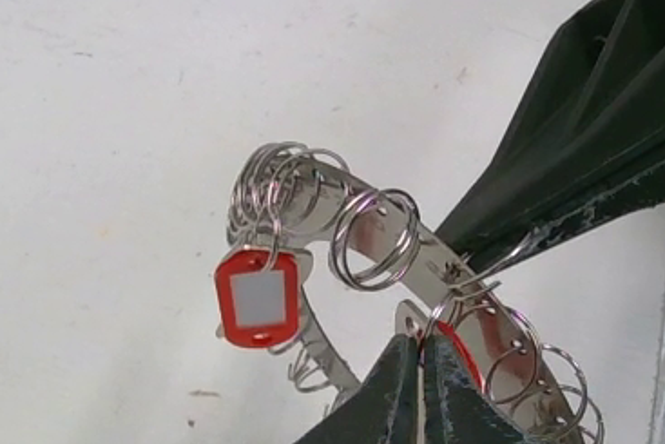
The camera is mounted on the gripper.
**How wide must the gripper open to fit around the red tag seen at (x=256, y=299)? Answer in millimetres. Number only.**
20

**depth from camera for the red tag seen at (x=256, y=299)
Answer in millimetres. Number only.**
181

